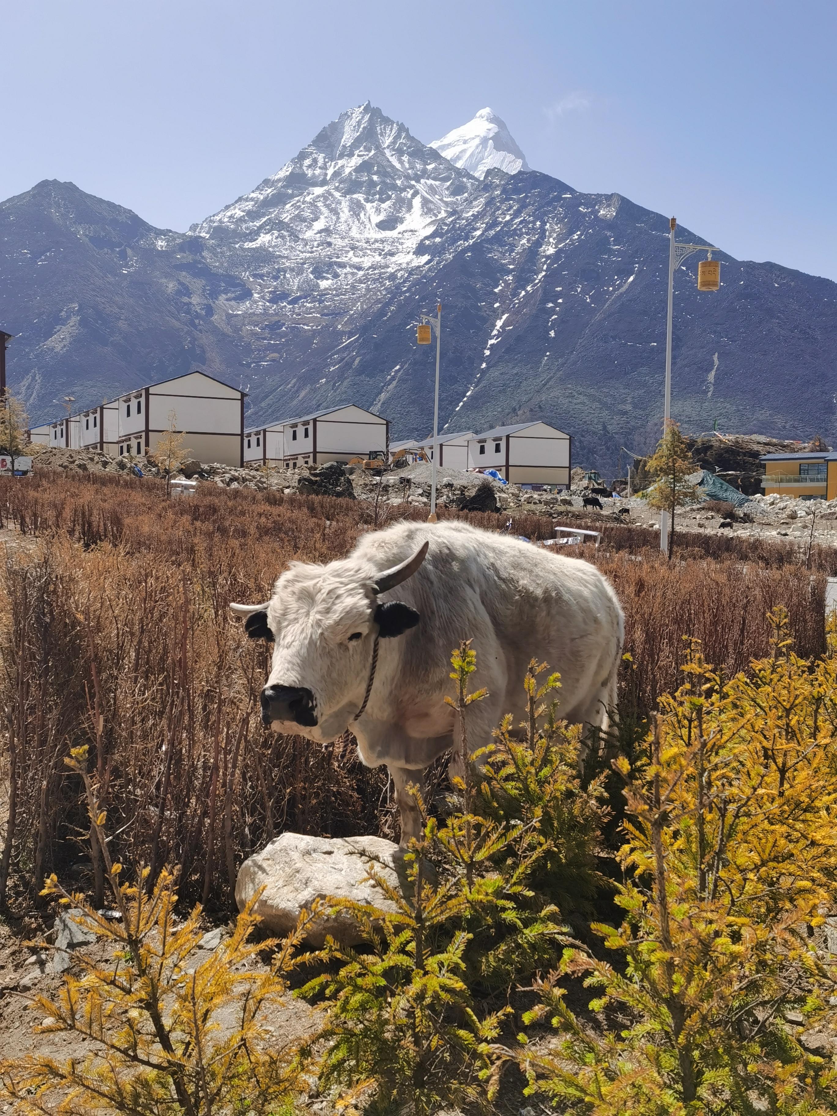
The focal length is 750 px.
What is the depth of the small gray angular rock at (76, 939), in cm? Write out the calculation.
Edge pixels: (69, 909), (69, 968)
Actual size ≈ 23.1 cm
Size in pixels = 968 − 909 = 59 px
Distance from the camera = focal length × actual size ÷ size in pixels = 750 × 23.1 ÷ 59 = 293.6 cm
